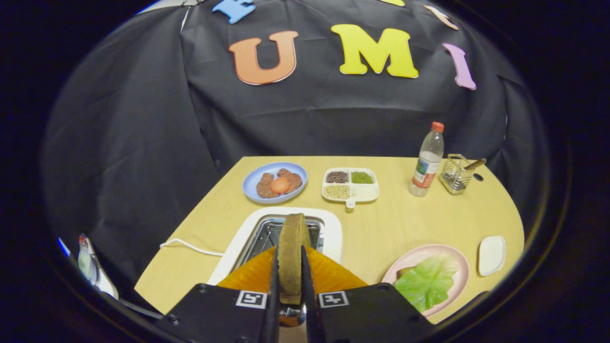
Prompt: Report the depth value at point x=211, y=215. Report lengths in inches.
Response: About 16.3 inches

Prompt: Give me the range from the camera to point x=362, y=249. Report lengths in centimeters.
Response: About 29.8 centimeters

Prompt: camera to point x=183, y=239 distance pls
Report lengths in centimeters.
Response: About 32.2 centimeters

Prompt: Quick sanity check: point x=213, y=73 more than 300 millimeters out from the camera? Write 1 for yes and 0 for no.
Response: 1

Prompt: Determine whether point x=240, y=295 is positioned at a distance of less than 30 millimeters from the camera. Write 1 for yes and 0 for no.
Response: 0

